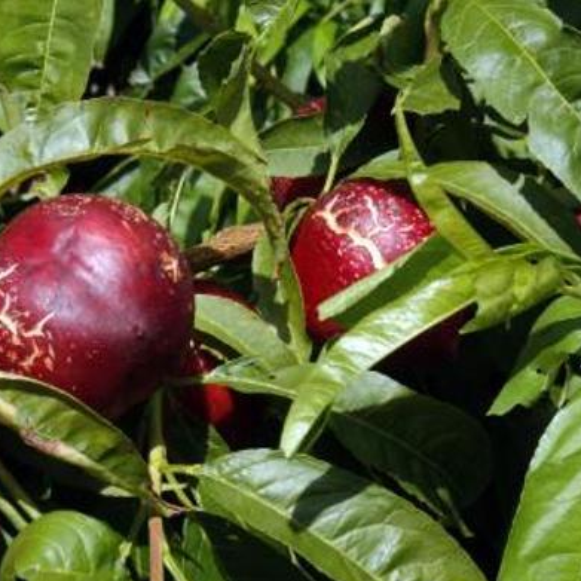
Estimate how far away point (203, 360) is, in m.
1.03
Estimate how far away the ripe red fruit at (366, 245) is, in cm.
100.0
